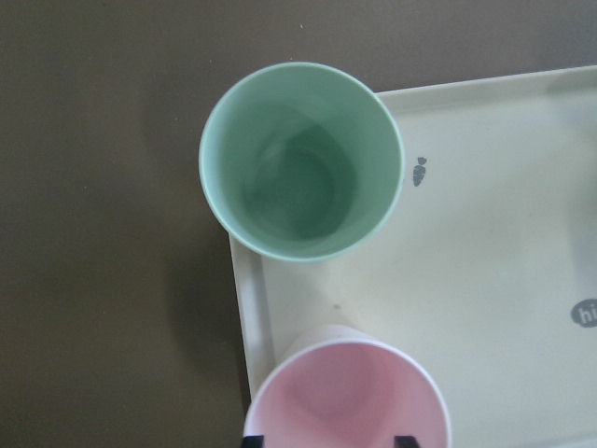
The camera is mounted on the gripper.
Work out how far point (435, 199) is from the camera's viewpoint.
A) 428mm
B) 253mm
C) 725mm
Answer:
B
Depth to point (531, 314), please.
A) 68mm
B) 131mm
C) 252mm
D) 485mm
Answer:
C
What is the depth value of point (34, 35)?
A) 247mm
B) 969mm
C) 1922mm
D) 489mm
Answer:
A
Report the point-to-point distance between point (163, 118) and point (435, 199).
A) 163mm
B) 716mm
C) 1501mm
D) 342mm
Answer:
A
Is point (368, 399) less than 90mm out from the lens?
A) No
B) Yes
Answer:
A
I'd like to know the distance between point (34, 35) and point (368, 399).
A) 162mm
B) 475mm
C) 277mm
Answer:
C
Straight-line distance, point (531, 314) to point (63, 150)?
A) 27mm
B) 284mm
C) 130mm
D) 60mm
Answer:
B
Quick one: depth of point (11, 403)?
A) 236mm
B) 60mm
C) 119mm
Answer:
A
